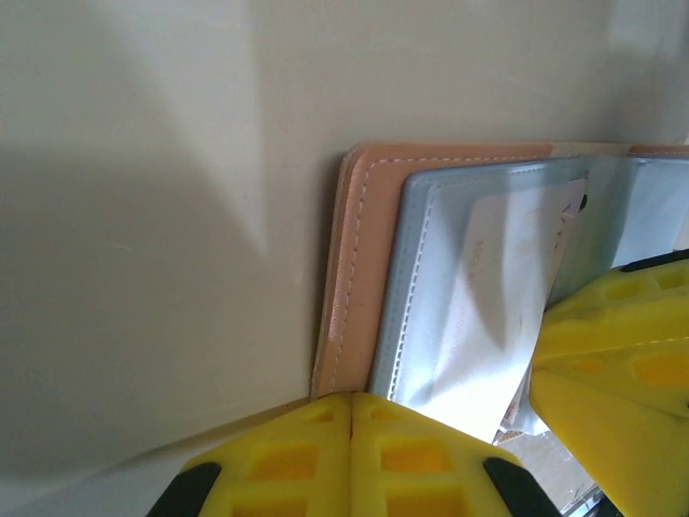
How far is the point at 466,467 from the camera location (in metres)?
0.061

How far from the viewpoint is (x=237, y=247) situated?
65 millimetres

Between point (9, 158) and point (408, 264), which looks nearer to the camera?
point (9, 158)

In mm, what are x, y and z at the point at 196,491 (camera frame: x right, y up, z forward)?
(-20, -32, 57)

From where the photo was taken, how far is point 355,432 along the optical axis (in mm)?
73

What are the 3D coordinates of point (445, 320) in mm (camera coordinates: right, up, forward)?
(21, -13, 88)

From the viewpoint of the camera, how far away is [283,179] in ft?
0.215

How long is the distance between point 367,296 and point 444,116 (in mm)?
37

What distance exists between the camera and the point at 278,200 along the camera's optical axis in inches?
2.62

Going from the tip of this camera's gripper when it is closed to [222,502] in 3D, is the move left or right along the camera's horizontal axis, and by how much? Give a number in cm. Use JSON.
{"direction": "left", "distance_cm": 1.8}

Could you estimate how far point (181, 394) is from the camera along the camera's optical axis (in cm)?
6.9

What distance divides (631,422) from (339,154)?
0.080 meters

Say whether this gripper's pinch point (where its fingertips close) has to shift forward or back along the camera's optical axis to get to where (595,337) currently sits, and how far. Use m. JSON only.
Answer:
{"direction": "forward", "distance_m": 0.022}

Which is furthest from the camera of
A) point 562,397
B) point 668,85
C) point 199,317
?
point 668,85

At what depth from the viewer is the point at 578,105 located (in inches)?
4.08

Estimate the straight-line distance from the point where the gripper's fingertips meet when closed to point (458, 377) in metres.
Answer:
0.027

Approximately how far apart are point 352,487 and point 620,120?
12.0 cm

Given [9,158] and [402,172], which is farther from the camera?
[402,172]

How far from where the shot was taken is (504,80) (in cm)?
8.5

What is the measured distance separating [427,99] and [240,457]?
68mm

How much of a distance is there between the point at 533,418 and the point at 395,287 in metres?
0.091

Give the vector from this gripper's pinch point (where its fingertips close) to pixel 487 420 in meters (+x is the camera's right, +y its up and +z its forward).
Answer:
(0.040, -0.012, 0.028)

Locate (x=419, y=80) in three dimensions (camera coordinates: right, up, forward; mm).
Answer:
(13, 31, 73)

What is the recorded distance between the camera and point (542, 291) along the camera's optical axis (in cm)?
11.2

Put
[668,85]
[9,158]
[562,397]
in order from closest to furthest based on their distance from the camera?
[9,158]
[562,397]
[668,85]

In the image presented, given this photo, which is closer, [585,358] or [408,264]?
[408,264]

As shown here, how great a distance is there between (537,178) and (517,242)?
0.58 inches
